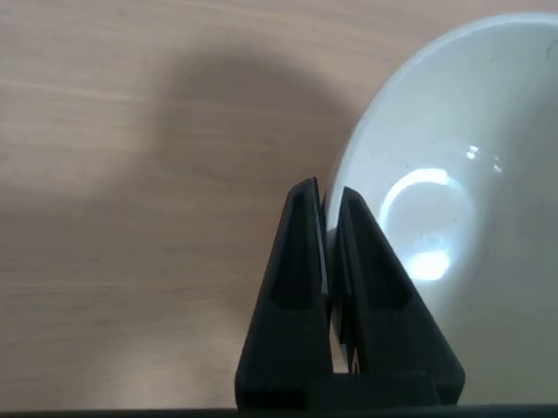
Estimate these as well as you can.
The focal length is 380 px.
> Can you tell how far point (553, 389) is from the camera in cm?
14.4 cm
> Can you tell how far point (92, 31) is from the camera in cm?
18.3 cm
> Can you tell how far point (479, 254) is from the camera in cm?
17.5 cm
